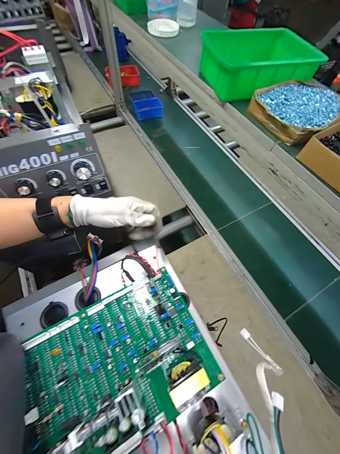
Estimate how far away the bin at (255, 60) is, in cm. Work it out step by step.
Opposite edges: (199, 62), (328, 59)
Actual size ~ 31.4 cm
Size in pixels = sqrt((328 - 199)**2 + (62 - 59)**2) = 129 px
Focal length ~ 180 px
Distance from the camera = focal length * actual size / size in pixels = 180 * 31.4 / 129 = 43.8 cm
